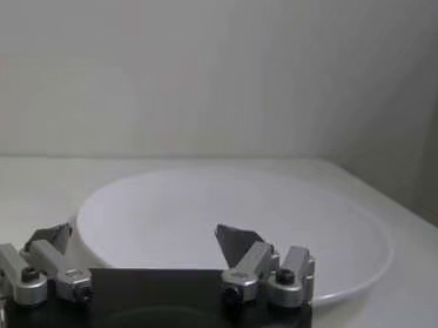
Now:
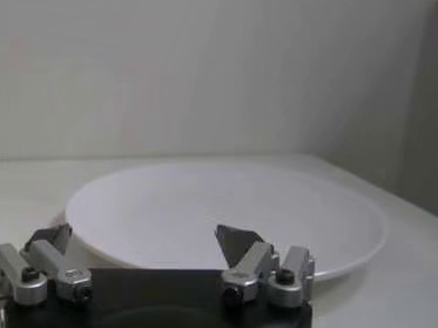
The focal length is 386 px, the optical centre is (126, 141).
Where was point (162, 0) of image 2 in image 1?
[180, 4]
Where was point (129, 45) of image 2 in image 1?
[146, 48]
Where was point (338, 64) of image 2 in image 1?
[358, 70]
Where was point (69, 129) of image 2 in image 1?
[85, 130]
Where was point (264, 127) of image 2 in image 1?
[280, 132]
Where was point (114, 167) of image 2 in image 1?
[127, 169]
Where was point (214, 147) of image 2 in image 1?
[228, 151]
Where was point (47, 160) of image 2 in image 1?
[63, 159]
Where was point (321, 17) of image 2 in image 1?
[342, 22]
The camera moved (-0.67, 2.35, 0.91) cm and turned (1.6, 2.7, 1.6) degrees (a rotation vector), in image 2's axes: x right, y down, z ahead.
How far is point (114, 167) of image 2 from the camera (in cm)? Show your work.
Match in image 1: (127, 169)
Lens distortion: small
Corrected for the turn = (127, 169) rotated by (-1.6, -2.7, -1.6) degrees = (110, 180)
Parallax in y = 180 - 167 = 13 px
Pixels from centre = 180 - 141 = 39 px
Depth = (focal length * move down - pixels from centre * move ahead) / parallax = (386 * 2.35 - 39 * 0.91) / 13 = (907.1 - 35.49) / 13 = 871.61 / 13 = 67.0 cm
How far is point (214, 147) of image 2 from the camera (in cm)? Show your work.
Match in image 1: (228, 151)
Lens distortion: small
Corrected for the turn = (228, 151) rotated by (-1.6, -2.7, -1.6) degrees = (209, 159)
Parallax in y = 159 - 147 = 12 px
Pixels from centre = 159 - 141 = 18 px
Depth = (focal length * move down - pixels from centre * move ahead) / parallax = (386 * 2.35 - 18 * 0.91) / 12 = (907.1 - 16.38) / 12 = 890.72 / 12 = 74.2 cm
